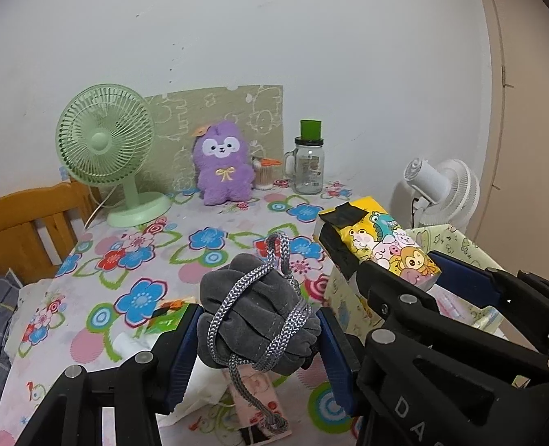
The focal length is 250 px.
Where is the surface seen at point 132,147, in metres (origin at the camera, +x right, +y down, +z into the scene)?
(-0.273, -0.153, 0.417)

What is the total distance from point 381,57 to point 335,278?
777mm

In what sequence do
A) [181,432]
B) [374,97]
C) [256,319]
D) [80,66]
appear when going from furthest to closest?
[374,97] > [80,66] > [181,432] > [256,319]

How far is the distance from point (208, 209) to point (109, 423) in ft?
1.584

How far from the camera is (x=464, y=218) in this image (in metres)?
0.628

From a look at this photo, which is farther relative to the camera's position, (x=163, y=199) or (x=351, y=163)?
(x=351, y=163)

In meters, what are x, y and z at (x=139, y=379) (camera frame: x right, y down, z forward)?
(-0.041, 0.047, 0.057)

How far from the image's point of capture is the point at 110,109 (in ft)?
1.183

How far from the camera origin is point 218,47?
21.33 inches

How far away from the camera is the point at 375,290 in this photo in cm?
10.2

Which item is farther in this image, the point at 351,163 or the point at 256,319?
the point at 351,163

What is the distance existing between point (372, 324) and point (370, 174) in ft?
2.412

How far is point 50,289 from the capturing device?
0.308 m

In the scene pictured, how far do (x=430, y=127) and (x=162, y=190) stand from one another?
1.001 meters

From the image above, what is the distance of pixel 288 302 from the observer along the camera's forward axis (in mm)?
103

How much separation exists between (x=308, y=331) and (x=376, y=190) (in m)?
0.874

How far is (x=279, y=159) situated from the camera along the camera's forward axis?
0.736 m

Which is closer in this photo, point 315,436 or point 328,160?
point 315,436

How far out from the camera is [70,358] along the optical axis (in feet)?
0.670

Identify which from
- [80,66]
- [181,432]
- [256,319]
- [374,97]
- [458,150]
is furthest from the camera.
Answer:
[458,150]

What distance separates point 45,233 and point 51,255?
0.091 metres

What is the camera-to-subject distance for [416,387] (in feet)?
0.137

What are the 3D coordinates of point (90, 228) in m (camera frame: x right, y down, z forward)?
(-0.460, 0.003, 0.507)
